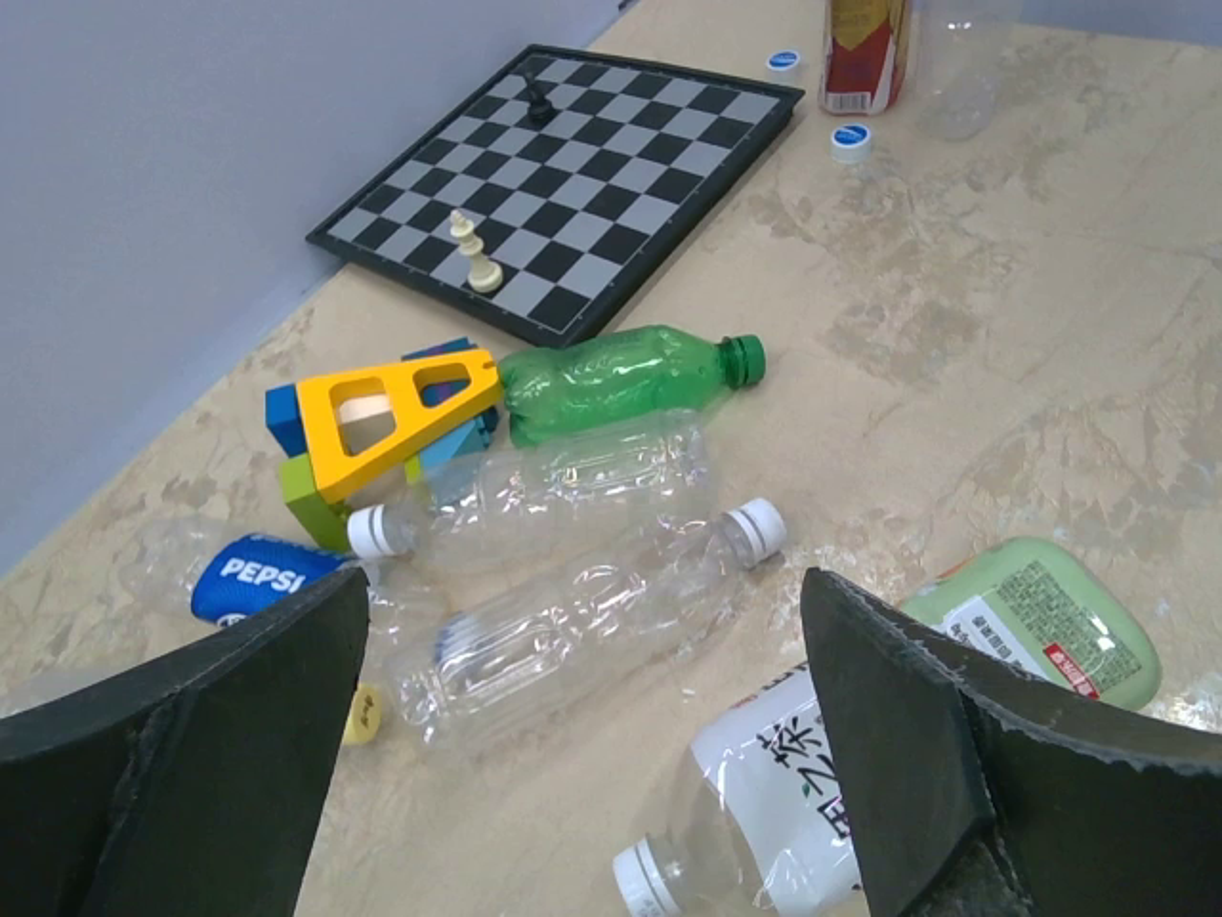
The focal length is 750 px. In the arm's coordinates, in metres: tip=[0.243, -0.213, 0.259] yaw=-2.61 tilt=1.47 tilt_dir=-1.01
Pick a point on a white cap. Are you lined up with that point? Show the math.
White cap: pixel (638, 877)
Where the gripper would land if lowered straight down: (708, 782)
Gap right in the image ≈ -0.033 m
Gap up in the image ≈ -0.028 m
Image right, in the arm's axes = (cos(yaw), sin(yaw)) = (cos(-2.61), sin(-2.61)) = (-0.862, -0.507)
Image up, in the arm's axes = (-sin(yaw), cos(yaw)) = (0.507, -0.862)
Move = gap right * image right + gap up * image up = -0.033 * (-0.862, -0.507) + (-0.028) * (0.507, -0.862) = (0.014, 0.041) m
Goal = tip + move = (0.243, -0.213) + (0.014, 0.041) = (0.257, -0.172) m
Length of the move = sqrt(0.014^2 + 0.041^2) = 0.043 m
Lined up (within 0.02 m)? 0.043 >= 0.02, so no
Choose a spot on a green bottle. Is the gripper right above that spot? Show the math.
Green bottle: pixel (631, 373)
Where the gripper would land if lowered straight down: (708, 782)
Gap right in the image ≈ -0.032 m
Gap up in the image ≈ 0.230 m
Image right, in the arm's axes = (cos(yaw), sin(yaw)) = (cos(-2.61), sin(-2.61)) = (-0.862, -0.507)
Image up, in the arm's axes = (-sin(yaw), cos(yaw)) = (0.507, -0.862)
Move = gap right * image right + gap up * image up = -0.032 * (-0.862, -0.507) + 0.230 * (0.507, -0.862) = (0.144, -0.182) m
Goal = tip + move = (0.243, -0.213) + (0.144, -0.182) = (0.387, -0.395) m
Length of the move = sqrt(0.144^2 + (-0.182)^2) = 0.232 m
Lined up (within 0.02 m)? 0.232 >= 0.02, so no
